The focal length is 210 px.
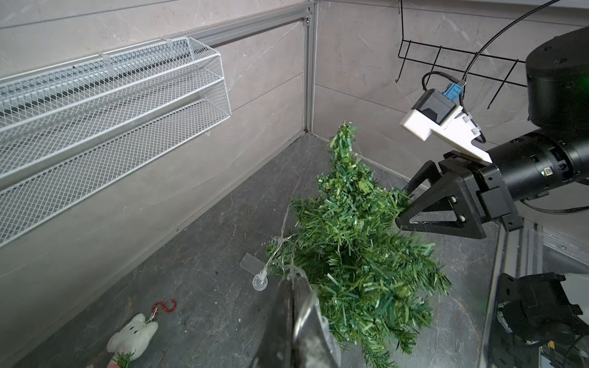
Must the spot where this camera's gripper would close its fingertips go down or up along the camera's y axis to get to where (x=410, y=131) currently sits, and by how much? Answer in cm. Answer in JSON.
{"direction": "up", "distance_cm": 9.6}

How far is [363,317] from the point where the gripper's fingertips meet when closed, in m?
0.141

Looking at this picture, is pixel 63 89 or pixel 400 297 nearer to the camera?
pixel 400 297

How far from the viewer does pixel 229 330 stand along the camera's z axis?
443 millimetres

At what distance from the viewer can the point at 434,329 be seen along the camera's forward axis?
0.437 m

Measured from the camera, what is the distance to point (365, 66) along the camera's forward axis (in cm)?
66.3

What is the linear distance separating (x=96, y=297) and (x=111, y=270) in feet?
0.191

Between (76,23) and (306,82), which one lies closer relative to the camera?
(76,23)

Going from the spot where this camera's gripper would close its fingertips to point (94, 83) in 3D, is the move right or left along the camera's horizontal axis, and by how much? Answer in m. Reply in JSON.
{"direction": "left", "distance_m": 0.338}

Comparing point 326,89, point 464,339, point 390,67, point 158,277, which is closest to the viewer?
point 464,339

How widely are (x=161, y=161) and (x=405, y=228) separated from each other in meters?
0.544

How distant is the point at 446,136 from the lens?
0.220 meters

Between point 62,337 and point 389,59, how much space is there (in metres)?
1.025

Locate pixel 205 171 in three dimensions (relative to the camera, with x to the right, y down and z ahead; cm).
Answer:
(-27.1, -1.1, 62.7)

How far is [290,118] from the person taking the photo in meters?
0.846

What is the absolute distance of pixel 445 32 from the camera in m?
0.502

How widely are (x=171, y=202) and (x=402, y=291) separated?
1.946ft

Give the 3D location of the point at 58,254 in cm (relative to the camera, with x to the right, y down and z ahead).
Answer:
(-49.5, 15.6, 43.2)

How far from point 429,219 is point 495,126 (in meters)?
0.494

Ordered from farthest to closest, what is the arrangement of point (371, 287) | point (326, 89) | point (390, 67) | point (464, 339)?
point (326, 89)
point (390, 67)
point (464, 339)
point (371, 287)

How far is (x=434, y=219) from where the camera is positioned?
250mm

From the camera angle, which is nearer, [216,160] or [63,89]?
[63,89]

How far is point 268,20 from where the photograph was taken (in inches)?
22.13

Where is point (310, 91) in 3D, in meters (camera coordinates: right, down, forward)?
(0.068, -0.320, 0.831)

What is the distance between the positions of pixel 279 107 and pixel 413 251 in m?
0.650

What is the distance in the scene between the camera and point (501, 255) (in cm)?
53.9

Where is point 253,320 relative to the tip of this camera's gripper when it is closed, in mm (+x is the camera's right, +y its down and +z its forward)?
(-91, 248, 360)
